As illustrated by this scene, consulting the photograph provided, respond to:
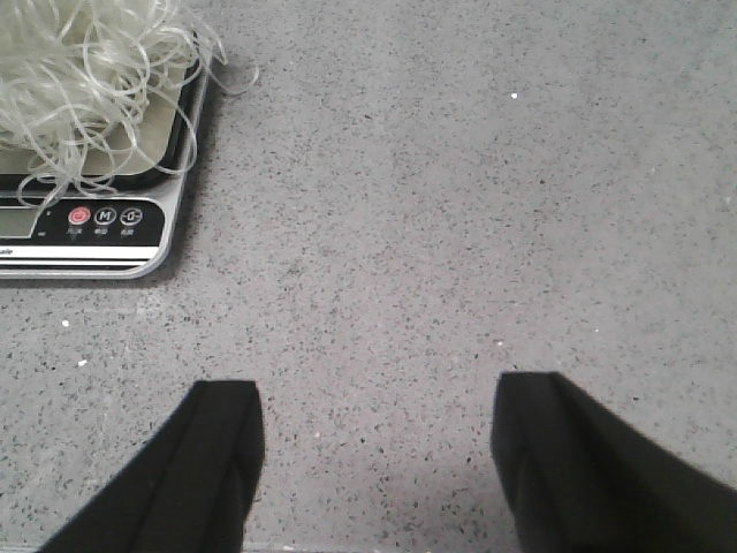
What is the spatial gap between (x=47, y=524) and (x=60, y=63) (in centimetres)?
23.9

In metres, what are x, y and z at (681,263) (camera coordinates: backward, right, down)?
(-0.334, 0.185, 0.000)

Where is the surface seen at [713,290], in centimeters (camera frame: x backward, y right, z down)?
(-32.5, 19.8, 1.6)

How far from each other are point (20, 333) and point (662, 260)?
1.194ft

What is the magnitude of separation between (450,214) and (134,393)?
0.206 meters

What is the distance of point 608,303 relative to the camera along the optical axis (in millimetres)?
321

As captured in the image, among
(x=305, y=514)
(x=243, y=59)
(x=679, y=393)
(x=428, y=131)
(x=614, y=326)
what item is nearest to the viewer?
(x=305, y=514)

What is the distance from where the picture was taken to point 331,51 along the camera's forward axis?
43.5 cm

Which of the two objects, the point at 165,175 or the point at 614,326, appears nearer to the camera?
the point at 614,326

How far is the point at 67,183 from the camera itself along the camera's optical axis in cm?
32.9

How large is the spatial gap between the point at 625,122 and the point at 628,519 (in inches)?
14.74

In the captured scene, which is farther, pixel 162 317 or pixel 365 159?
pixel 365 159

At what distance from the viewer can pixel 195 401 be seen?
100 millimetres

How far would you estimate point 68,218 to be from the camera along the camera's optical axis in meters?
0.323

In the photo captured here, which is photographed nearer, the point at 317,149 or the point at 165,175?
the point at 165,175

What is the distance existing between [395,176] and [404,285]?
0.081m

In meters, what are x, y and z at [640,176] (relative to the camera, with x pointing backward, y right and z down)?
(-0.369, 0.178, -0.056)

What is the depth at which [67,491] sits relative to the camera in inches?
10.54

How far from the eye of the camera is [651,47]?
43.7cm

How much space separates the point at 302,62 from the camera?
0.427m

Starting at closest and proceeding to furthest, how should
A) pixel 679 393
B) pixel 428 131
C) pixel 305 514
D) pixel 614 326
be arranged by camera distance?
pixel 305 514
pixel 679 393
pixel 614 326
pixel 428 131

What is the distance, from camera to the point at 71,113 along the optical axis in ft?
1.051

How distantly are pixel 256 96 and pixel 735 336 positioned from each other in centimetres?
33.6
